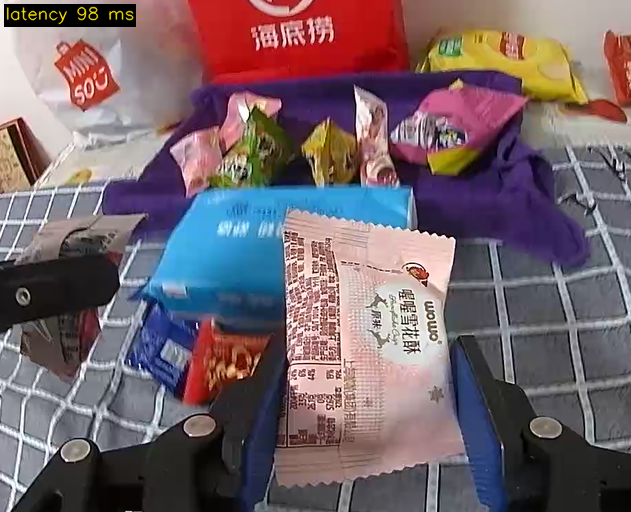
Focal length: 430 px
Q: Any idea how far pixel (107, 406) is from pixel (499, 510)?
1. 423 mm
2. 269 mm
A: 2. 269 mm
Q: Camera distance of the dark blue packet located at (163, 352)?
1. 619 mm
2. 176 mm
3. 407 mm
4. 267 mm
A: 4. 267 mm
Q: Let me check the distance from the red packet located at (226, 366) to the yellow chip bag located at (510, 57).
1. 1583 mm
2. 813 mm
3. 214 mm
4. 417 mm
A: 4. 417 mm
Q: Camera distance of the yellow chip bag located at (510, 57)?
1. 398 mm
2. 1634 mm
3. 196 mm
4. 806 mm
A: 1. 398 mm
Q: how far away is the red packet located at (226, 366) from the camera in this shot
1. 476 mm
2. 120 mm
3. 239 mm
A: 3. 239 mm
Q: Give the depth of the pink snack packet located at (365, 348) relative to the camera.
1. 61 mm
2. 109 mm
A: 2. 109 mm
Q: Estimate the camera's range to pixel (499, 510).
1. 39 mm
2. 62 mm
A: 2. 62 mm
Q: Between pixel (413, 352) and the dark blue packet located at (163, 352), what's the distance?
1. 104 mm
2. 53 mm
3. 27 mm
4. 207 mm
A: 4. 207 mm
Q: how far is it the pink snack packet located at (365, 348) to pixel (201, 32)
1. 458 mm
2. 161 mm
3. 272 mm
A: 1. 458 mm
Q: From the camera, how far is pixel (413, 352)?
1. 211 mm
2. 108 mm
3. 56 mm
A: 2. 108 mm
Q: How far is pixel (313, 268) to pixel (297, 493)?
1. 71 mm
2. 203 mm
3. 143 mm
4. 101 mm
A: 3. 143 mm
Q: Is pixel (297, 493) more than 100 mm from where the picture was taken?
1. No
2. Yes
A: 2. Yes
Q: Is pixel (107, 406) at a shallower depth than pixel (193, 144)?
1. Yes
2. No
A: 1. Yes
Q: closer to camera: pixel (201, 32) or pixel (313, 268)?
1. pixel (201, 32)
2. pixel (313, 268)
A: 2. pixel (313, 268)
